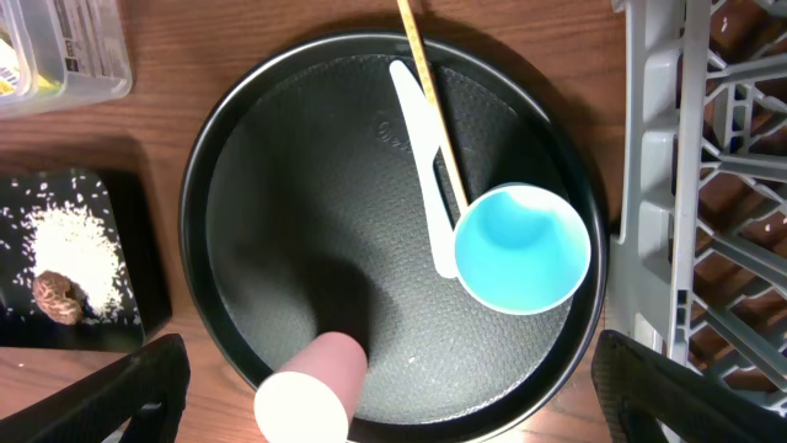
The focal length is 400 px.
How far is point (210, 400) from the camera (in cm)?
43.6
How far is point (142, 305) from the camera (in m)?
0.376
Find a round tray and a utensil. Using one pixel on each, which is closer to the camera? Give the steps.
Round tray: at (304, 238), depth ≈ 35.7 cm
Utensil: at (416, 110), depth ≈ 29.9 cm
Comparison: 29.9 < 35.7
Closer to the camera: utensil
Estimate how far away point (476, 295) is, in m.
0.238
